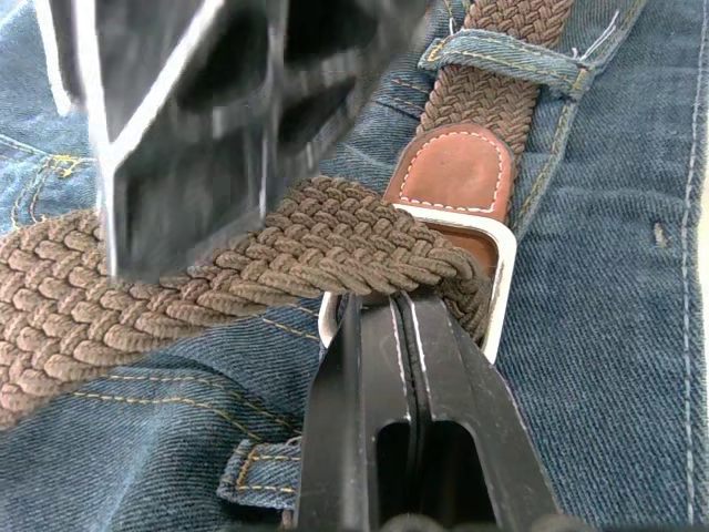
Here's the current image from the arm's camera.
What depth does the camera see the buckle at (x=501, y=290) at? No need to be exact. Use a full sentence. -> Measured from the camera, the buckle at (x=501, y=290) is 0.09 m away.
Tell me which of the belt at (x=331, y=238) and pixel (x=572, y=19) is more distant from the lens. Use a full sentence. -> Between the belt at (x=331, y=238) and pixel (x=572, y=19), the more distant from the lens is pixel (x=572, y=19).
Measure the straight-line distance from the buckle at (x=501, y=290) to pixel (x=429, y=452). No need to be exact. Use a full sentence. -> The 3D distance between the buckle at (x=501, y=290) and pixel (x=429, y=452) comes to 0.04 m.
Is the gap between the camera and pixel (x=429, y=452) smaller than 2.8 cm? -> No
